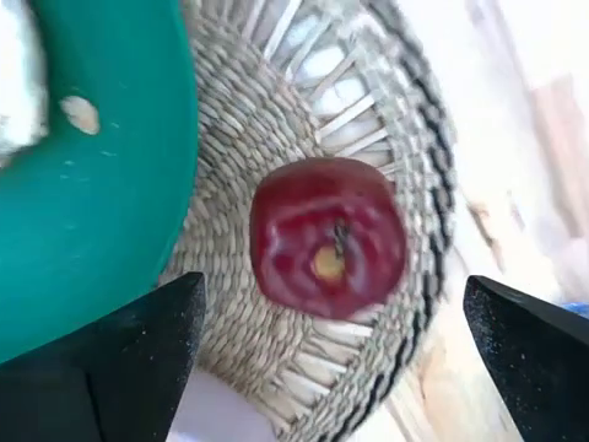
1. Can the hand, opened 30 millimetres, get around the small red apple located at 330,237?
no
